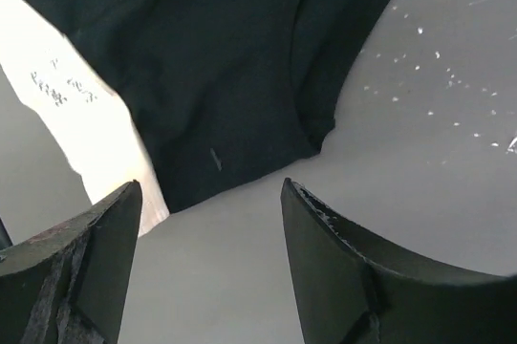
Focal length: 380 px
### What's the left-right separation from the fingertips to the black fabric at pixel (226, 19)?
Right: 0.3 inches

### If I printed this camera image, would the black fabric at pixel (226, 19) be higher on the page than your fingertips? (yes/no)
Yes

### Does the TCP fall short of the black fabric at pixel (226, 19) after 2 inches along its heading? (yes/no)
Yes

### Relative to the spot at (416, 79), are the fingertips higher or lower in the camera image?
Lower

